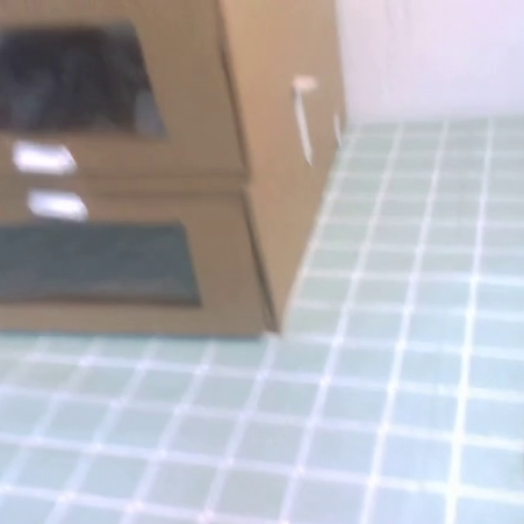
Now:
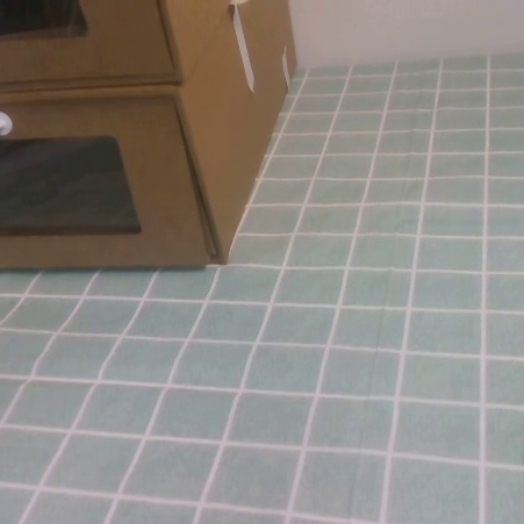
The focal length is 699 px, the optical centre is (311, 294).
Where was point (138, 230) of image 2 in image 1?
[199, 304]
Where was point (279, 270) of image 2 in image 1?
[332, 343]
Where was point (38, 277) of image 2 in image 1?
[101, 341]
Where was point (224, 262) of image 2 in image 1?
[279, 331]
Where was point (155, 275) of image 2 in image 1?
[211, 344]
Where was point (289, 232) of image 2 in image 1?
[342, 304]
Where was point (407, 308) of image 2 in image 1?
[460, 393]
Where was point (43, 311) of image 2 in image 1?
[106, 379]
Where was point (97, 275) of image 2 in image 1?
[153, 341]
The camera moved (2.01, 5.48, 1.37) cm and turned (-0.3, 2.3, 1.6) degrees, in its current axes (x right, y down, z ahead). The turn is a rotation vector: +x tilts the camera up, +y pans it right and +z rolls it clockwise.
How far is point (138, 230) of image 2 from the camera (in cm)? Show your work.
In image 1: (199, 304)
Lens distortion: small
With the camera's turn undone = (199, 304) rotated by (0.3, -2.3, -1.6) degrees = (170, 304)
Disparity in y = 304 − 230 = 74 px
Pixels from centre = 304 − 294 = 10 px
Depth = (focal length × move down − pixels from centre × move ahead) ÷ disparity = (699 × 5.48 − 10 × 1.37) ÷ 74 = (3830.52 − 13.7) ÷ 74 = 3816.82 ÷ 74 = 51.6 cm
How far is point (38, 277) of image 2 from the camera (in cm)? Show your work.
In image 1: (101, 341)
Lens distortion: small
With the camera's turn undone = (101, 341) rotated by (0.3, -2.3, -1.6) degrees = (71, 344)
Disparity in y = 344 − 277 = 67 px
Pixels from centre = 344 − 294 = 50 px
Depth = (focal length × move down − pixels from centre × move ahead) ÷ disparity = (699 × 5.48 − 50 × 1.37) ÷ 67 = (3830.52 − 68.5) ÷ 67 = 3762.02 ÷ 67 = 56.1 cm
